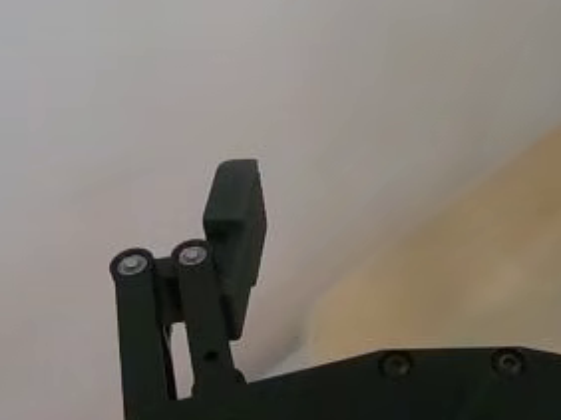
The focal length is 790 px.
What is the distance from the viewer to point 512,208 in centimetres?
57.0

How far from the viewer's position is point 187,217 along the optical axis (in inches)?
18.91

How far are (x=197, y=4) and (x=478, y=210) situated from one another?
0.811 feet

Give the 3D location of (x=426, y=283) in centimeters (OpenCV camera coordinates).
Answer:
(9.9, 4.9, 52.8)

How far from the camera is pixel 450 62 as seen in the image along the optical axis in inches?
23.45

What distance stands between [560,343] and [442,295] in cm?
8.5

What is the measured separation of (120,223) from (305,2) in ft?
0.57

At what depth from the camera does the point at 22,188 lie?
0.41 meters

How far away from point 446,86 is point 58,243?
0.32 metres

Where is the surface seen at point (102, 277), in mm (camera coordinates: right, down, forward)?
(-94, 35, 449)

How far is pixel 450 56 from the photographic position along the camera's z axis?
23.38 inches

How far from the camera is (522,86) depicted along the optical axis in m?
0.66

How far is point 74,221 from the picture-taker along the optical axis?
16.94 inches

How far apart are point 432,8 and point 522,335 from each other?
0.24 meters

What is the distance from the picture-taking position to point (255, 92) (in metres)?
0.49

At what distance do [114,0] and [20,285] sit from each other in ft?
0.49

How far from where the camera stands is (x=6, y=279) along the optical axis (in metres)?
0.41

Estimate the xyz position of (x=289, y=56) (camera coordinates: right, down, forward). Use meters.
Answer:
(0.006, -0.097, 0.498)
